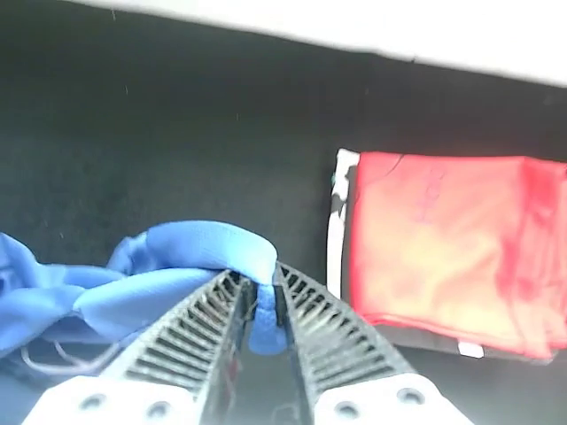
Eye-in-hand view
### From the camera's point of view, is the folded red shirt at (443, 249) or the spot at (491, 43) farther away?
The spot at (491, 43)

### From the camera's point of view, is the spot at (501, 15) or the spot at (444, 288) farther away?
The spot at (501, 15)

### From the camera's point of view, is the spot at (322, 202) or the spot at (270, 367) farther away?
The spot at (322, 202)

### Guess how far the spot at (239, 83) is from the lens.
41.5 centimetres

